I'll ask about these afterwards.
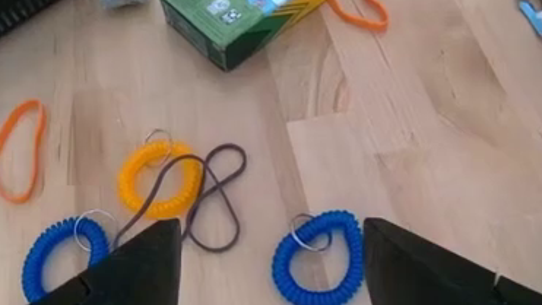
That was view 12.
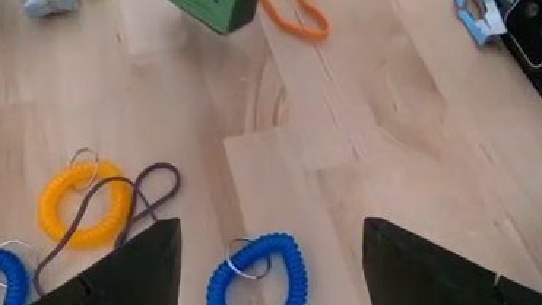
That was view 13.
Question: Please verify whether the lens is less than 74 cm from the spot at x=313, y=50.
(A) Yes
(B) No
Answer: (A) Yes

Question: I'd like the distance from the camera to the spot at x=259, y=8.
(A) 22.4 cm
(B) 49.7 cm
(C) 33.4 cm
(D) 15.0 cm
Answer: (C) 33.4 cm

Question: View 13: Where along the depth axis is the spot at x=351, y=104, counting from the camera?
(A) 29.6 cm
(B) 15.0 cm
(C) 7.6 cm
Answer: (A) 29.6 cm

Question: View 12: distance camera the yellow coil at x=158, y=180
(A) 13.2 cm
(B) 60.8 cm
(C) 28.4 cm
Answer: (C) 28.4 cm

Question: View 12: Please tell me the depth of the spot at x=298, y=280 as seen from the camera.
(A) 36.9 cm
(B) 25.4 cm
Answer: (B) 25.4 cm

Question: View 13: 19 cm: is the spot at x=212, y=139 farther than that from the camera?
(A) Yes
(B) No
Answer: (A) Yes

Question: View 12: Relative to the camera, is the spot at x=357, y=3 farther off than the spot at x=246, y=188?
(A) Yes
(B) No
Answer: (A) Yes

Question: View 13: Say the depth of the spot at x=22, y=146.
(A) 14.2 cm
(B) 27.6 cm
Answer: (B) 27.6 cm

